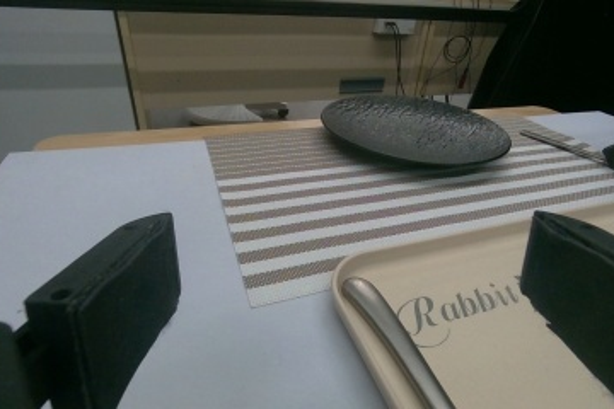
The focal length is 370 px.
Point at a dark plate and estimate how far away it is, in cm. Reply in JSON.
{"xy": [415, 130], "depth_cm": 43.3}
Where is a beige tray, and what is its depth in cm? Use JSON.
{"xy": [500, 362], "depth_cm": 18.4}
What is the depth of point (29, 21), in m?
1.05
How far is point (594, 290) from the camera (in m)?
0.07
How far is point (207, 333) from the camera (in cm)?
18.9
